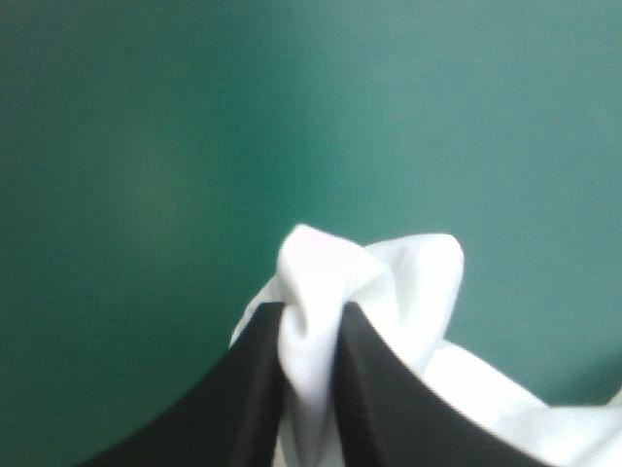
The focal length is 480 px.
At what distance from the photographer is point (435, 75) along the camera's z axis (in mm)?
229

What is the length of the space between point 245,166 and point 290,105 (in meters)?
0.038

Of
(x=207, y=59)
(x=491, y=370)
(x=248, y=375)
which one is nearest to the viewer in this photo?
(x=248, y=375)

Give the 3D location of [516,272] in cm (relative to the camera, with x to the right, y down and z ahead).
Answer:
(8.4, 2.5, 19.5)

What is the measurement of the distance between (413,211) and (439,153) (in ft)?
0.098

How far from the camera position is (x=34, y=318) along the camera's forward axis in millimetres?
225

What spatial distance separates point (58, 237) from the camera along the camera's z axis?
23.6 centimetres

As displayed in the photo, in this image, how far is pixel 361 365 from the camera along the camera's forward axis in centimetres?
8.6

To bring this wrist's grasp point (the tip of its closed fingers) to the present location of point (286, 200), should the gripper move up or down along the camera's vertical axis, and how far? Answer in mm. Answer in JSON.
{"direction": "up", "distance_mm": 36}

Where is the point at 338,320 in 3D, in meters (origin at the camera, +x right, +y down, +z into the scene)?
(0.007, 0.024, 0.105)

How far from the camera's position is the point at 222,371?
8.5cm

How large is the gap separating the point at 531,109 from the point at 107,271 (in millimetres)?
207

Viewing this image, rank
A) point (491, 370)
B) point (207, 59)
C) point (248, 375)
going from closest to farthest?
point (248, 375) < point (491, 370) < point (207, 59)

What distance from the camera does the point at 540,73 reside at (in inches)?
8.66

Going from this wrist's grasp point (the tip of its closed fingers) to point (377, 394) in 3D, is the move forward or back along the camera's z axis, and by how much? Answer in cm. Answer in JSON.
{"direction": "back", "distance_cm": 4.3}

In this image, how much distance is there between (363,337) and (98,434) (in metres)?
0.160

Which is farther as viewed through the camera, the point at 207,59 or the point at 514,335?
the point at 207,59

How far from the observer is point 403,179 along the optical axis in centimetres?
21.5

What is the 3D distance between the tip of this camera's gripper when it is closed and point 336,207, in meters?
0.102

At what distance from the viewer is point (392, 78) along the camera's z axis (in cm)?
23.2

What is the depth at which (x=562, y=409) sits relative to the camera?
17.5 cm

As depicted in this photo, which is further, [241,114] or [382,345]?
[241,114]

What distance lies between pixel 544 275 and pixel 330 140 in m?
0.108

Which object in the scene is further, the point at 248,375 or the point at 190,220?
the point at 190,220

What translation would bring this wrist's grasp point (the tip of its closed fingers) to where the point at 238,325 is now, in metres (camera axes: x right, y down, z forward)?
(-0.030, 0.017, 0.082)

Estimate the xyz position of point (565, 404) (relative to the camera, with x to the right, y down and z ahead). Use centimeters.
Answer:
(9.4, 7.1, 17.8)

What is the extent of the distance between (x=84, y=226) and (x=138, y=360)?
72 millimetres
